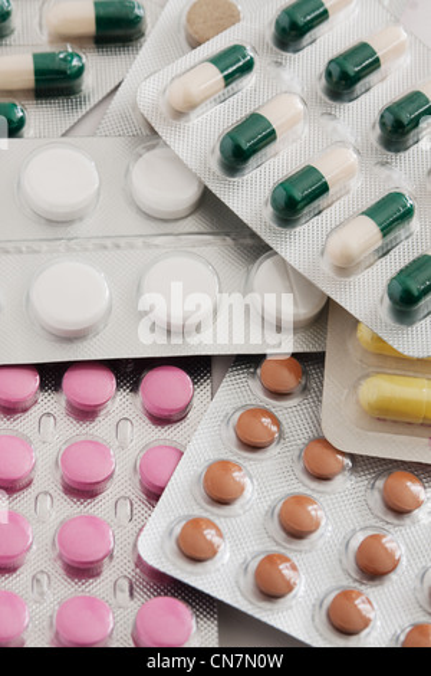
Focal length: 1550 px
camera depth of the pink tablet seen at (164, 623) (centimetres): 25
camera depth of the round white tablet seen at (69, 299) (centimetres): 27
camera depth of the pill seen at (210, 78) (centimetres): 28
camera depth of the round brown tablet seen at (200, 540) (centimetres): 25
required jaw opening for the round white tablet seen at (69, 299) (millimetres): 13
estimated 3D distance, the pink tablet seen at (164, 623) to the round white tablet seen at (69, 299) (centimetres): 6
